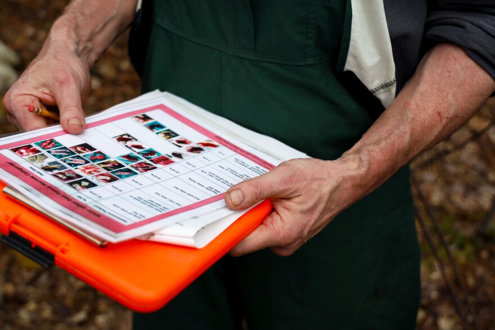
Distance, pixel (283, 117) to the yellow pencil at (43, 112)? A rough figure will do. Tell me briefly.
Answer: Just about 10 inches.
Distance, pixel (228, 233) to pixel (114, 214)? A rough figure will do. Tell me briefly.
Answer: Just about 4 inches.
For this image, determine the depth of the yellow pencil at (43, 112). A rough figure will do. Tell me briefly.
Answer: Close to 32 inches.
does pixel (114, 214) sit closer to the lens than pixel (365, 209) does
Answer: Yes
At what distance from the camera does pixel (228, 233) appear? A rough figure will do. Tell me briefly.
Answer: About 27 inches.
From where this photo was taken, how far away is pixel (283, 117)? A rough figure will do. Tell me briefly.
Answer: Maybe 34 inches.
